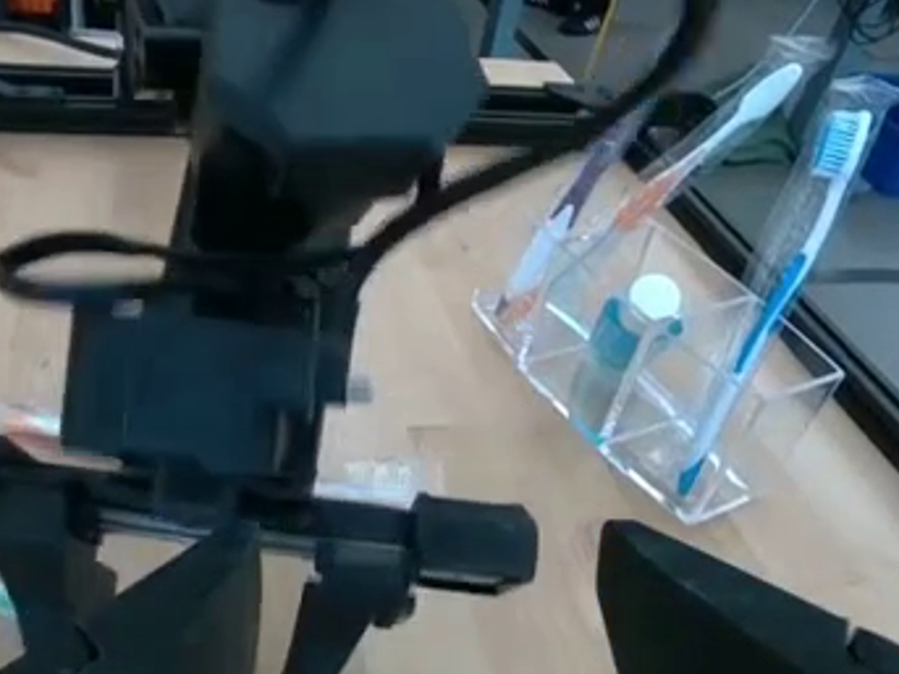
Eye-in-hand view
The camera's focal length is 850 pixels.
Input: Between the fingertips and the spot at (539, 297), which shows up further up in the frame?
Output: the spot at (539, 297)
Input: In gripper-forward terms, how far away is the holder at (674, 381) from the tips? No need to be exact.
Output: 29 centimetres
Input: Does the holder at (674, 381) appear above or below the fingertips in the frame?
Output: above
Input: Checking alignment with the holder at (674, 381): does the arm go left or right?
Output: right
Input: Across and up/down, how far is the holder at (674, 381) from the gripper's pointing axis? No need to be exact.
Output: 15 centimetres to the right, 7 centimetres down
